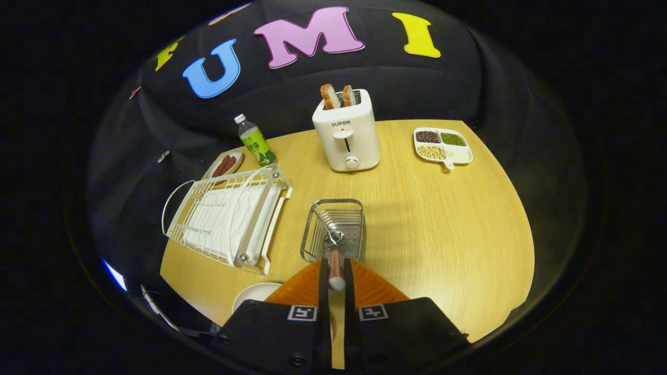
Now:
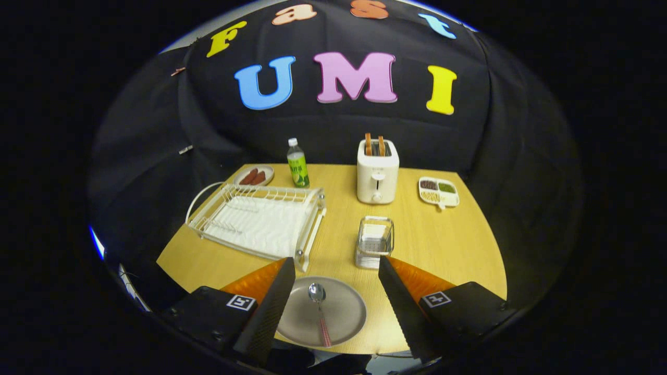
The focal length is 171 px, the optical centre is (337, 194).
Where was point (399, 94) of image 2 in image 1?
[366, 41]
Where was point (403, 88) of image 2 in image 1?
[368, 35]
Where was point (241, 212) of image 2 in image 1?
[211, 208]
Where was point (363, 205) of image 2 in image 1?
[338, 176]
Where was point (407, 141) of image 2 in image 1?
[390, 89]
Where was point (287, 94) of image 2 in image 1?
[237, 72]
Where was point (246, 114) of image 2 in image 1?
[204, 105]
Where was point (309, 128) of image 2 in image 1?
[271, 98]
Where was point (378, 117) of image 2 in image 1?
[347, 69]
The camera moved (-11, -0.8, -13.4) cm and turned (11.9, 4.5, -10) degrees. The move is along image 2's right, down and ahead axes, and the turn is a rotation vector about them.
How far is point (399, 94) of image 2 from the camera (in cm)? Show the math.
Match in image 1: (366, 41)
Lens distortion: too large to triangulate
Depth: about 59.0 cm
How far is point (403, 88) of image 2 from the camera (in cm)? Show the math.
Match in image 1: (368, 35)
Lens distortion: too large to triangulate
Depth: about 56.9 cm
